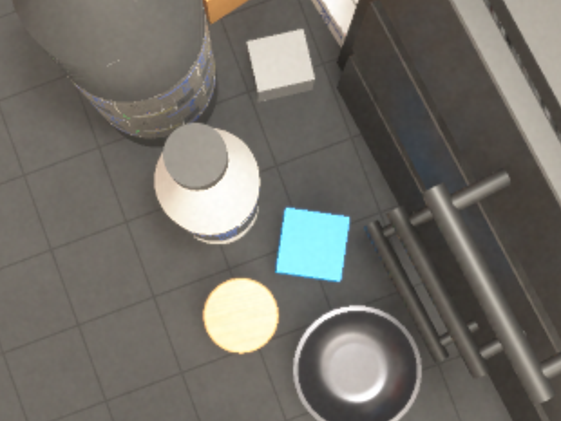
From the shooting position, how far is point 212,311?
599 mm

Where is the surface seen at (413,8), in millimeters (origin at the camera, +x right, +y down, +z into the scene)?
(58, -88, 385)

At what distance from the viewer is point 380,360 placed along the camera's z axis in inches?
24.51

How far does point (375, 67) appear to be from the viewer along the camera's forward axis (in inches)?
19.55

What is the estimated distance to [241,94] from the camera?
0.641 metres

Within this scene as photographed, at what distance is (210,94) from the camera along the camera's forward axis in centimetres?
59.3

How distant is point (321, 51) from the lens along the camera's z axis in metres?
0.646

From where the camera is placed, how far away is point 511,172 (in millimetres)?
368

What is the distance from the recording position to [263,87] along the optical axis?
0.608 m

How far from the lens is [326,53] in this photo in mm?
646
